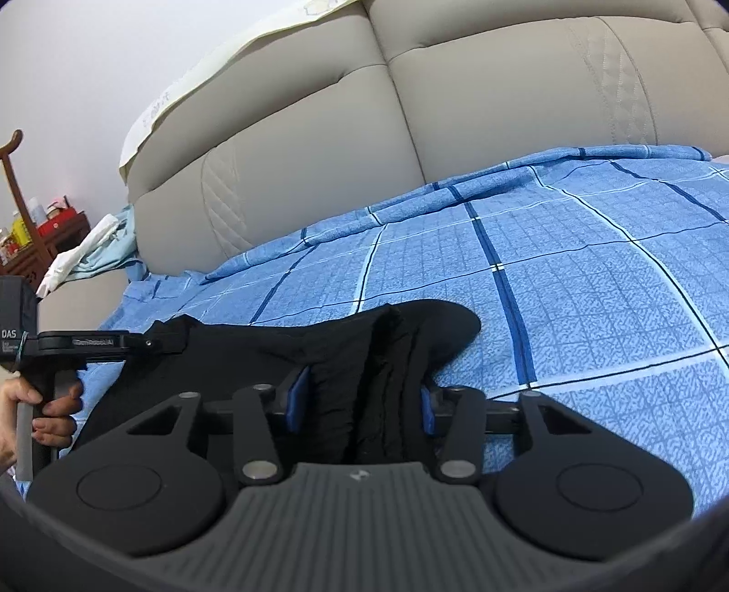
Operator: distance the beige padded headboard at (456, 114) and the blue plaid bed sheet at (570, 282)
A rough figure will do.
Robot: 339 mm.
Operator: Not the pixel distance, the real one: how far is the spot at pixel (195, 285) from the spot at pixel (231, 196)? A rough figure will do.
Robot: 179 mm.
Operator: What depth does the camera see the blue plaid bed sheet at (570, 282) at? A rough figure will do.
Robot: 164 mm.
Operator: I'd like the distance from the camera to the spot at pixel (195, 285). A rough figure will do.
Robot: 577 mm.
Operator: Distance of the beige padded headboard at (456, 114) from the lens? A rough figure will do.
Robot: 407 mm.
